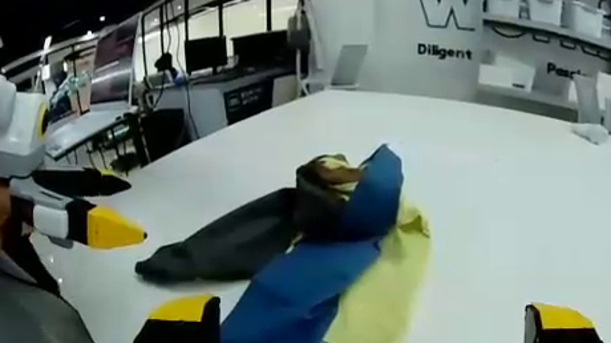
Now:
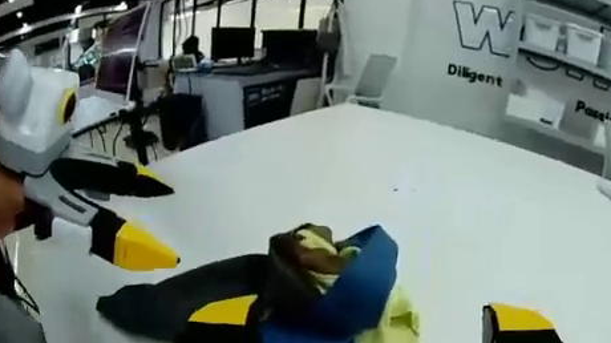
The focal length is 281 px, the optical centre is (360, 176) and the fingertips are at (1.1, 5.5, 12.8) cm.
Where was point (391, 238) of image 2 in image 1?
[395, 154]
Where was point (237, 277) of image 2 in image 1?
[268, 212]
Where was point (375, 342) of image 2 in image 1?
[395, 244]
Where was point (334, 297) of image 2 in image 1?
[356, 201]
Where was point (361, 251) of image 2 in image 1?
[373, 165]
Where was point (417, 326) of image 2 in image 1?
[427, 230]
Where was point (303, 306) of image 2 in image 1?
[331, 220]
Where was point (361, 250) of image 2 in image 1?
[372, 164]
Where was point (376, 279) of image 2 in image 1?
[388, 180]
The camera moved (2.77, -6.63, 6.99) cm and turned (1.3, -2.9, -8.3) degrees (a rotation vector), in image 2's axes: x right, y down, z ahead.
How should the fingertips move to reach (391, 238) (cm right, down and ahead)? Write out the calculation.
Same point in image 1: (395, 154)
Lens distortion: small
Corrected for the turn = (395, 154) rotated by (-1.3, 2.9, 8.3) degrees = (412, 167)
Parallax in y = 167 - 238 = -71 px
Pixels from centre = 167 - 176 = -9 px
Depth = (focal length * move down - pixels from centre * move ahead) / parallax = (281 * (-6.63) - (-9) * 6.99) / (-71) = (-1863.03 - (-62.91)) / (-71) = -1800.12 / (-71) = 25.4 cm
Right of the camera ≈ 2.9 cm
Down from the camera ≈ 5.8 cm
Offset = (right, down, depth) - fingertips = (2.9, 5.8, 25.4) - (1.1, 5.5, 12.8) = (1.8, 0.3, 12.6) cm
Between the fingers? no
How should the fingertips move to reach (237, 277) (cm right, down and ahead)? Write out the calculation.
Same point in image 1: (268, 212)
Lens distortion: too large to triangulate
Depth ≈ 24.2 cm
Right of the camera ≈ -12.0 cm
Down from the camera ≈ 9.8 cm
Offset = (right, down, depth) - fingertips = (-12.0, 9.8, 24.2) - (1.1, 5.5, 12.8) = (-13.1, 4.3, 11.4) cm
Between the fingers? no
